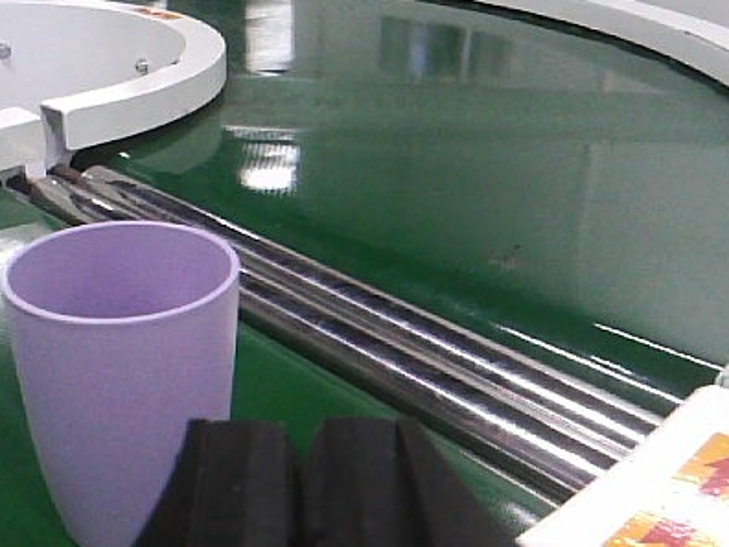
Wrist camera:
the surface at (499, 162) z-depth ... 27.6 inches.
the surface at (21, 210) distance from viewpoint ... 23.4 inches.
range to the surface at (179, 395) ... 11.2 inches.
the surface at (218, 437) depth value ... 4.3 inches.
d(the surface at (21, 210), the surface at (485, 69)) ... 21.3 inches.
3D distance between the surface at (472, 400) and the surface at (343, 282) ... 4.9 inches.
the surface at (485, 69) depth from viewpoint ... 37.9 inches.
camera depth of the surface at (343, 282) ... 20.5 inches.
